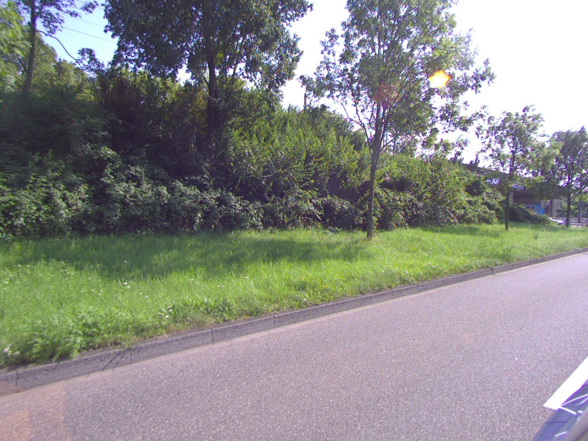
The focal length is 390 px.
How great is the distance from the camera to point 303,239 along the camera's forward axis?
43.4 ft

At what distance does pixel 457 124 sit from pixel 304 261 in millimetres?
8240

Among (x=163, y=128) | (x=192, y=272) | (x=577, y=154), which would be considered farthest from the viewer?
(x=577, y=154)

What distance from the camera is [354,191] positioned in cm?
1936

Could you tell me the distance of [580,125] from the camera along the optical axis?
117 ft

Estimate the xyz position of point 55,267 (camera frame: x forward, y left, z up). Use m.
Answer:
(6.61, 4.21, -0.81)

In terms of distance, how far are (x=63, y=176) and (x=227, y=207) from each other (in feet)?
16.5

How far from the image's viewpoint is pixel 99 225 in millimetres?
10185

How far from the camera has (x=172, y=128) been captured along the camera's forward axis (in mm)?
15016

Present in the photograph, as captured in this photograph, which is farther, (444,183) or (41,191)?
(444,183)

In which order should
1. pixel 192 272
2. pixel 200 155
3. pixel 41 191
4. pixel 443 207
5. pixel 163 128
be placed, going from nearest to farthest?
pixel 192 272, pixel 41 191, pixel 163 128, pixel 200 155, pixel 443 207

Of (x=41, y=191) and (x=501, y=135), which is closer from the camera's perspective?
(x=41, y=191)

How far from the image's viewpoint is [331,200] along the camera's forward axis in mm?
17424

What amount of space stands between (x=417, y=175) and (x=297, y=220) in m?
8.77

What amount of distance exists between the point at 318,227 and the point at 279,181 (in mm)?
2399

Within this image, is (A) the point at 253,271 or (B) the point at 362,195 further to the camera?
(B) the point at 362,195

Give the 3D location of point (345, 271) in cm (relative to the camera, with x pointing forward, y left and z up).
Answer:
(777, -98, -96)

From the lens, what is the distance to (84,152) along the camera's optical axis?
11922 millimetres

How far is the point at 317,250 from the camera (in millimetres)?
11123

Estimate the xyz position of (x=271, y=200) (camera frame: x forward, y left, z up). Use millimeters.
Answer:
(14714, 878, 726)

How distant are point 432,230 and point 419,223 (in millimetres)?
2188

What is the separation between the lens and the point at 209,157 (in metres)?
16.4

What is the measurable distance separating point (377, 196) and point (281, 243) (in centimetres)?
779
